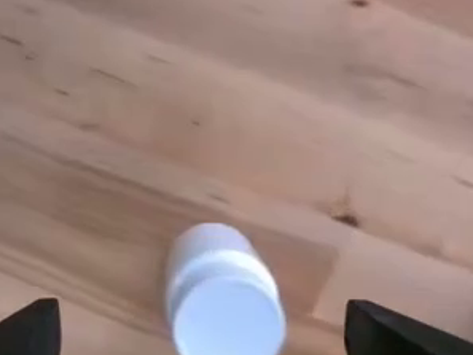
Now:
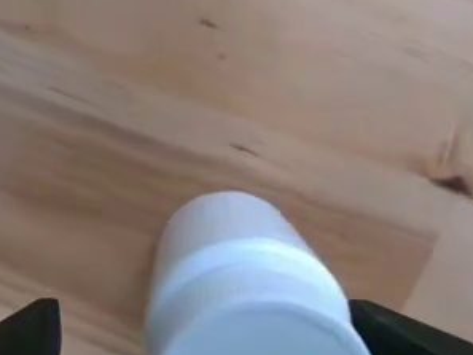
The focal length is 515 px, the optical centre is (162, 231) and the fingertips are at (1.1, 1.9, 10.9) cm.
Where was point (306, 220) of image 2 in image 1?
[256, 241]
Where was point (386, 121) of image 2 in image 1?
[303, 182]
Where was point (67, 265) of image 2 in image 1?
[109, 270]
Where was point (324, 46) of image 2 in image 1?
[265, 137]
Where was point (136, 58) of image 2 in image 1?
[152, 143]
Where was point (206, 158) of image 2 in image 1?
[193, 202]
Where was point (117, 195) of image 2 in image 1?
[139, 225]
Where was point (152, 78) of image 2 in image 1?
[161, 155]
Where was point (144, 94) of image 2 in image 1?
[156, 164]
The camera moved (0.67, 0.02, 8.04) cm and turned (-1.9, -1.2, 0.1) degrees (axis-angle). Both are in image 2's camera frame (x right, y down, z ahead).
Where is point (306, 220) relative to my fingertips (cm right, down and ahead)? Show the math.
Same point in image 1: (256, 241)
Lens distortion: small
With the camera's turn undone = (256, 241) rotated by (1.9, 1.2, -0.1) degrees = (267, 224)
Disparity in x = 267 − 306 = -39 px
Pixels from centre = 267 − 162 = 105 px
Depth = (focal length × move right − pixels from centre × move ahead) ÷ disparity = (515 × 0.67 − 105 × 8.04) ÷ (-39) = (345.05 − 844.2) ÷ (-39) = -499.15 ÷ (-39) = 12.8 cm
Right of the camera = (x − centre x) × depth ÷ focal length = (306 − 162) × 12.8 ÷ 515 = 3.6 cm
Down from the camera = (y − centre y) × depth ÷ focal length = (220 − 231) × 12.8 ÷ 515 = -0.3 cm
From the fingertips = (right, down, depth) − fingertips = (3.6, -0.3, 12.8) − (1.1, 1.9, 10.9) = (2.5, -2.2, 1.9) cm
Would the fingertips close on that exact spot? no
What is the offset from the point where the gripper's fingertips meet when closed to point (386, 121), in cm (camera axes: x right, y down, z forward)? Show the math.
Same point in image 1: (303, 182)
Lens distortion: small
With the camera's turn undone = (303, 182) rotated by (1.9, 1.2, -0.1) degrees = (315, 164)
Disparity in x = 315 − 386 = -71 px
Pixels from centre = 315 − 162 = 153 px
Depth = (focal length × move right − pixels from centre × move ahead) ÷ disparity = (515 × 0.67 − 153 × 8.04) ÷ (-71) = (345.05 − 1230.12) ÷ (-71) = -885.07 ÷ (-71) = 12.5 cm
Right of the camera = (x − centre x) × depth ÷ focal length = (386 − 162) × 12.5 ÷ 515 = 5.4 cm
Down from the camera = (y − centre y) × depth ÷ focal length = (121 − 231) × 12.5 ÷ 515 = -2.7 cm
From the fingertips = (right, down, depth) − fingertips = (5.4, -2.7, 12.5) − (1.1, 1.9, 10.9) = (4.3, -4.6, 1.6) cm
Would the fingertips close on that exact spot? no
